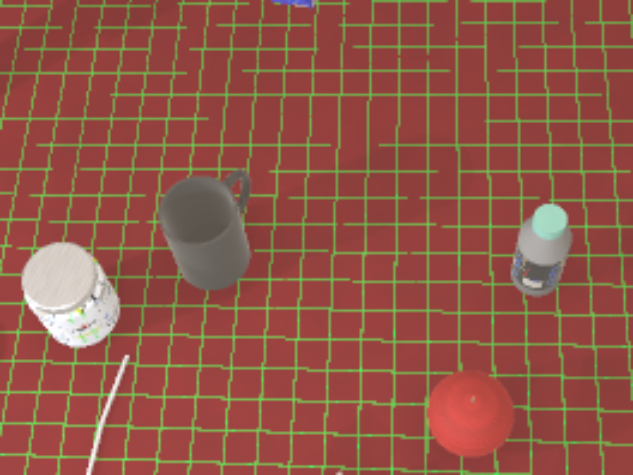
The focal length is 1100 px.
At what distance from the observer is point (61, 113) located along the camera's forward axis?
1.240 metres

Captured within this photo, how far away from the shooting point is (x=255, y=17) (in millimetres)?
1280

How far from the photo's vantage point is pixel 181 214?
3.645ft

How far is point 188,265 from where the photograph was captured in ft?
3.549

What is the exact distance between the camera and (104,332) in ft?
3.609

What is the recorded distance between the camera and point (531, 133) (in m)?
1.187

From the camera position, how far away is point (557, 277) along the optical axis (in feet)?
3.531
